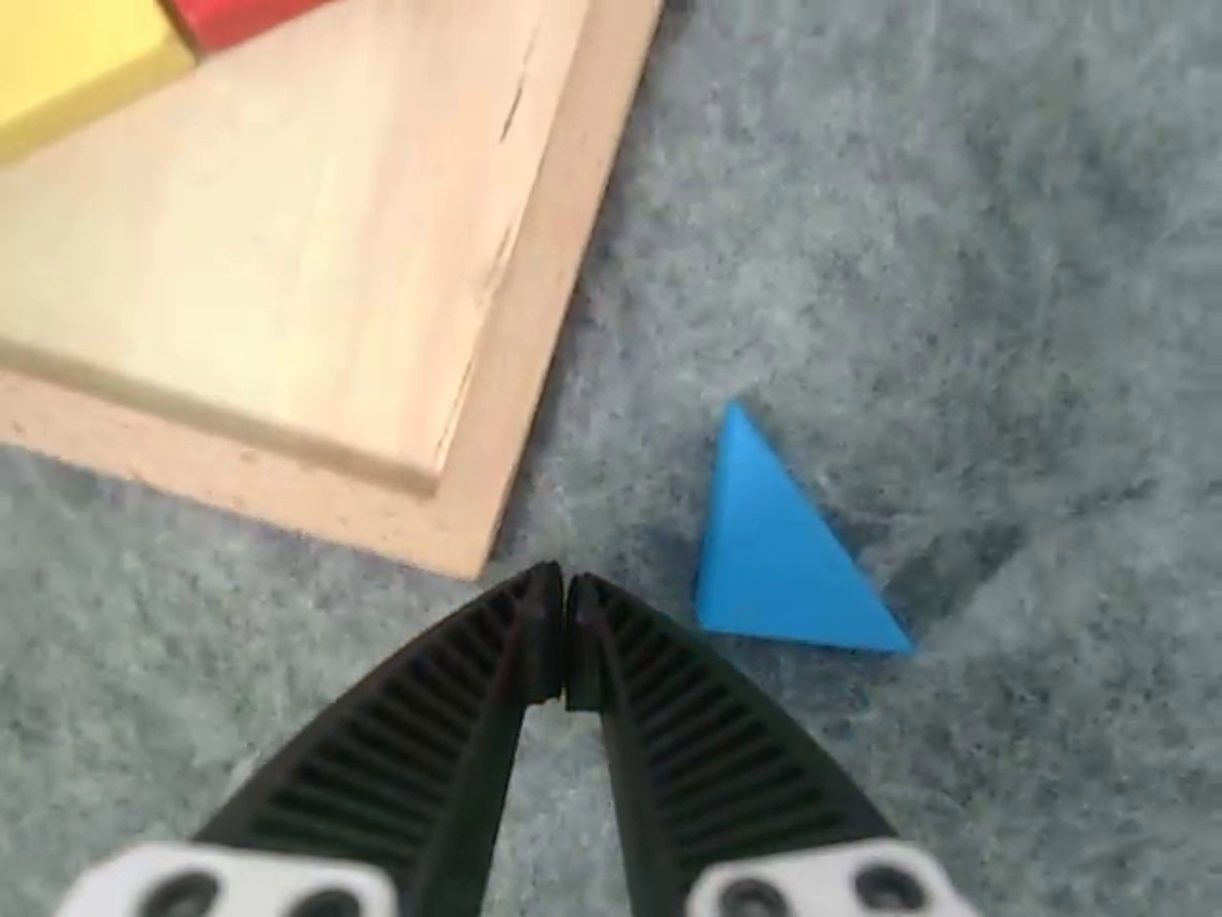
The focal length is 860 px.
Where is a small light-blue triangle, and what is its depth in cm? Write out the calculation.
Pixel: (778, 577)
Edge pixels: (699, 616), (826, 523)
Size in pixels = √((826 - 699)² + (616 - 523)²) = 157 px
Real size ≈ 2.4 cm
Depth = focal length × real size / size in pixels = 860 × 2.4 / 157 = 13.1 cm
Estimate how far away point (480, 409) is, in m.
0.126
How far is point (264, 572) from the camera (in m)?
0.131
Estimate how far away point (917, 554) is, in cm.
13.9
